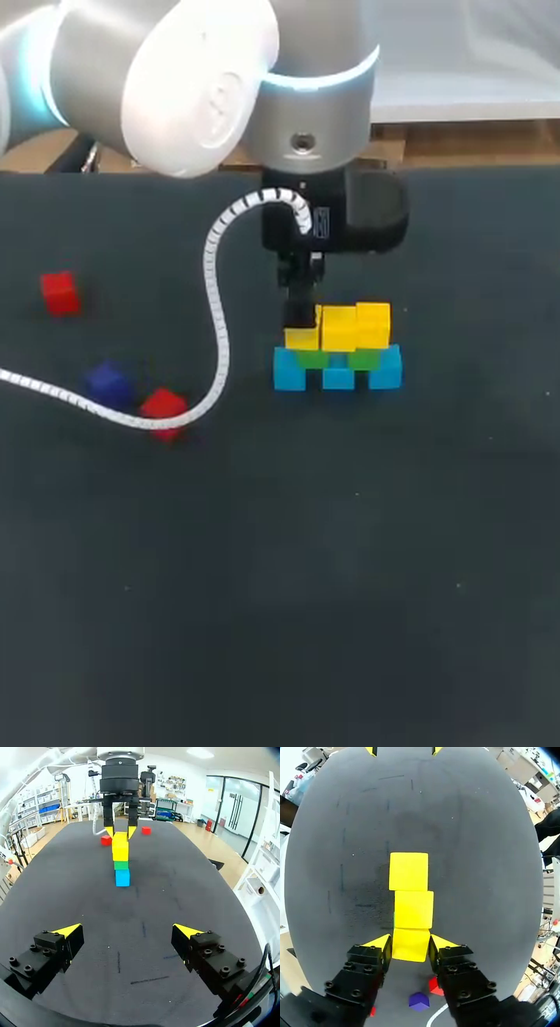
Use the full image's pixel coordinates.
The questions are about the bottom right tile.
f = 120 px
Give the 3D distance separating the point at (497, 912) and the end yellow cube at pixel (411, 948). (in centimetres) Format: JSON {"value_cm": 18.1}
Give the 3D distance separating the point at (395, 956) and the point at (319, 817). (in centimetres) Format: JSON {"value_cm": 31.1}
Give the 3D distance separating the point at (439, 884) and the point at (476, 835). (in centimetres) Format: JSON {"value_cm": 11.5}
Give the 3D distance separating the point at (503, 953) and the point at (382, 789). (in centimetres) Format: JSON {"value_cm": 42.9}
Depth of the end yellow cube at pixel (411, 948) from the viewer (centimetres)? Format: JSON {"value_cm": 9.4}
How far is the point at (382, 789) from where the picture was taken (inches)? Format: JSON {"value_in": 7.2}
